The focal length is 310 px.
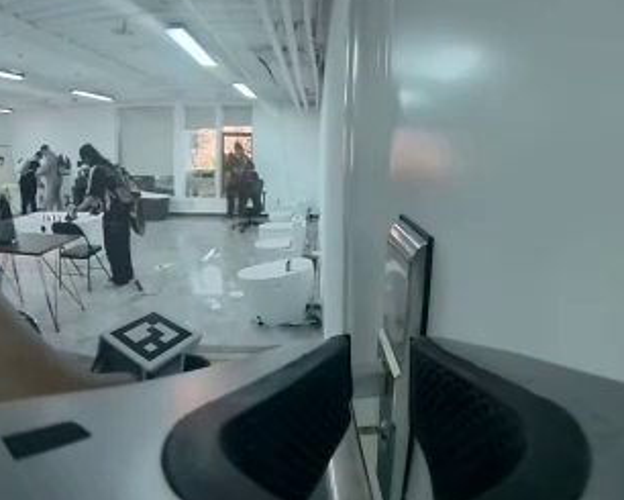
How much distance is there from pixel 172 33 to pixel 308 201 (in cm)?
284.2

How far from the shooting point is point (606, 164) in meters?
0.051

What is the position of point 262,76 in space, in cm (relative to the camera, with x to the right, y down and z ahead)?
(-68.1, -206.3, 340.8)

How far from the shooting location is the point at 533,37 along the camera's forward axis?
6.7 cm

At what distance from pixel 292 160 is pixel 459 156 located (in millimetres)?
4407

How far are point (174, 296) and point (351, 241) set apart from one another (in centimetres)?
331.2

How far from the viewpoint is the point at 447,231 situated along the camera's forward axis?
15.4cm

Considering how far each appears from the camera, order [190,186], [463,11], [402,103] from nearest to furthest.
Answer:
[463,11] < [402,103] < [190,186]

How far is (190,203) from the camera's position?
4.450 meters

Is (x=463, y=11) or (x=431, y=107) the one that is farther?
(x=431, y=107)

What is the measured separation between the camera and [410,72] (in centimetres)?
19.7

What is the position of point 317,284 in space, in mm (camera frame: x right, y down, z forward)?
(46, 339, 3066)

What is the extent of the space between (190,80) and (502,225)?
4.410 meters

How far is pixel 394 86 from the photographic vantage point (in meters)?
0.243

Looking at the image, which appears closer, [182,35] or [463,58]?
[463,58]

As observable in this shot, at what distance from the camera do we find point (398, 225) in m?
0.233

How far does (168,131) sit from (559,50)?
15.386 ft

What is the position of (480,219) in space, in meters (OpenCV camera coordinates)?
(0.072, -0.011, 0.119)

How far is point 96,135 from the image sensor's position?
12.662 ft

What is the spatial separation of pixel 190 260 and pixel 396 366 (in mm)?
4208

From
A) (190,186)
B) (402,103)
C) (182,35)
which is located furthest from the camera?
(190,186)

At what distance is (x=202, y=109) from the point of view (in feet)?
12.822

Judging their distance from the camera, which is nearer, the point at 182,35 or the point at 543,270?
the point at 543,270
